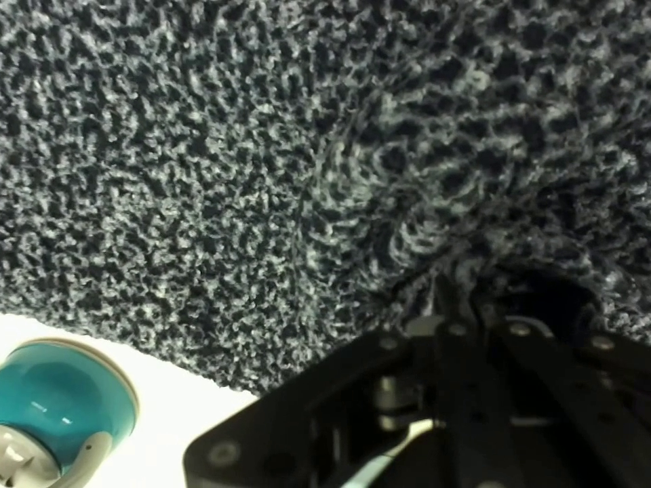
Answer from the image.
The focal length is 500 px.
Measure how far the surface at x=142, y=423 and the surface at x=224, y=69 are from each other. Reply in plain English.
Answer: approx 0.358 m
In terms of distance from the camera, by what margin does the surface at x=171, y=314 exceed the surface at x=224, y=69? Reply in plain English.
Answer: 0.070 m.
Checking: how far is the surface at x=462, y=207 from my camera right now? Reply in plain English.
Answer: The surface at x=462, y=207 sits about 0.166 m away.
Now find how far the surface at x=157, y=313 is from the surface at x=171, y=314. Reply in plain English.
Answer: My estimate is 0.010 m.
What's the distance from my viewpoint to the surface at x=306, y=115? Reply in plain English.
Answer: Looks like 0.244 m.
